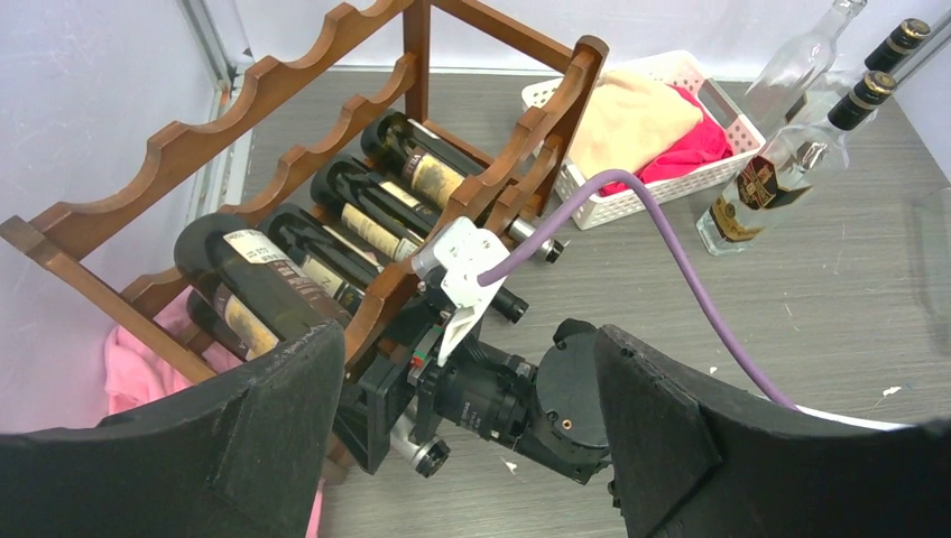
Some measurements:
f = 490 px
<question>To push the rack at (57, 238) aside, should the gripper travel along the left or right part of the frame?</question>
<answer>Left.</answer>
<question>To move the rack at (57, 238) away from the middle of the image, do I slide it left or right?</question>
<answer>Left.</answer>
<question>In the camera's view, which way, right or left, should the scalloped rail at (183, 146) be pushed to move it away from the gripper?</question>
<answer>Left.</answer>
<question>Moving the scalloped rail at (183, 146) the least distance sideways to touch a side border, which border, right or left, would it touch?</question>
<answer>Left.</answer>
